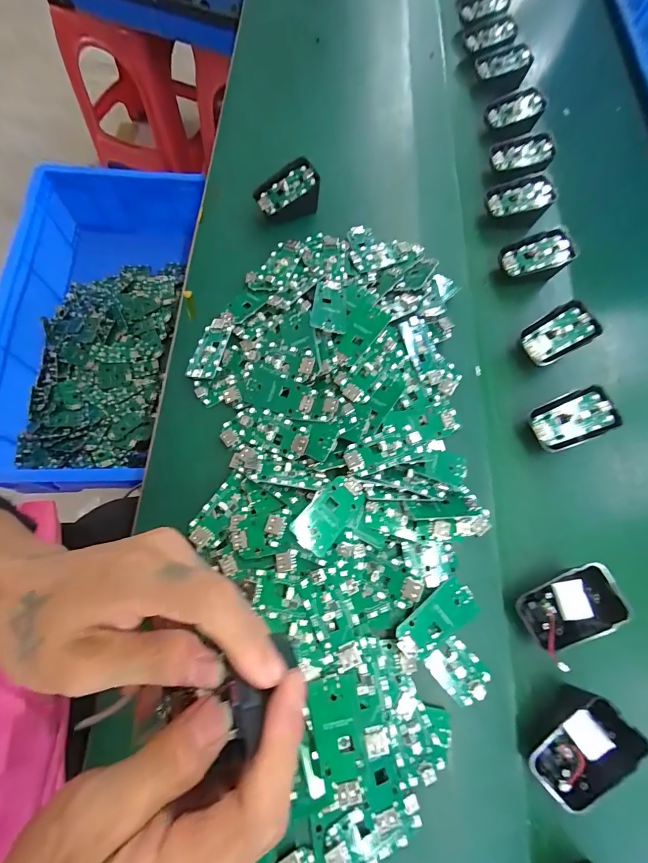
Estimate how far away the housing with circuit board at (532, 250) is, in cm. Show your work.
Edge pixels: (500, 271), (573, 245)
True size ≈ 8.5 cm
Apparent size = √((573 − 500)² + (271 − 245)²) = 77 px
Focal length ≈ 370 px
Distance from the camera = focal length × true size / apparent size = 370 × 8.5 / 77 = 40.8 cm
